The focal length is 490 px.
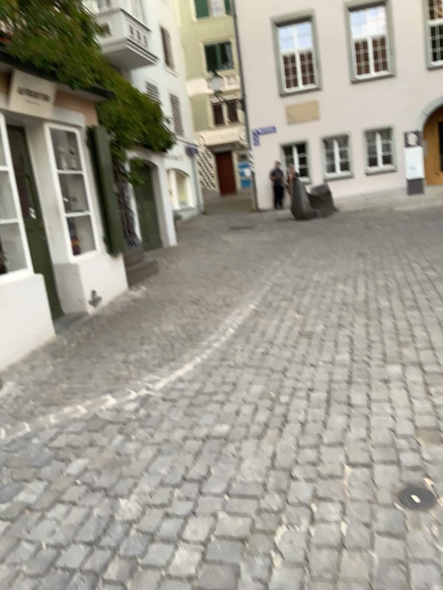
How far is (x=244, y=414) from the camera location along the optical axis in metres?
3.09

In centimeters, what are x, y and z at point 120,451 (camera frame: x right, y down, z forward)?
(-59, 91, 282)

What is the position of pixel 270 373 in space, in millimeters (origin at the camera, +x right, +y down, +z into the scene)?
(357, 601, 3689)

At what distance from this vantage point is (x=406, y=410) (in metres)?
2.90

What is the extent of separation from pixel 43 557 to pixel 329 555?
3.88 feet

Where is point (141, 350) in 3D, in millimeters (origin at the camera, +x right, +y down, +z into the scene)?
(-761, 533, 4590)

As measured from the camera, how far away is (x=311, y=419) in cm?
291

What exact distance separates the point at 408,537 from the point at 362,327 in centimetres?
264

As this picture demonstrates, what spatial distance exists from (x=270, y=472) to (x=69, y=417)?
1.56m

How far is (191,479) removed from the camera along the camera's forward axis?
2482mm

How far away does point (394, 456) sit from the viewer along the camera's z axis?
245 centimetres

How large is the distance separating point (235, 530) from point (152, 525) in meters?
0.38

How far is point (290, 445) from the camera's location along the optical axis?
267 centimetres

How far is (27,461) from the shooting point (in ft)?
9.34

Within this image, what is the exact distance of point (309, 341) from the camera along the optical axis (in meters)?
4.27

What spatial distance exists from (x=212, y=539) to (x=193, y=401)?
1.36 m

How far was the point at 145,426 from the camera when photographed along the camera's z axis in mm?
3096
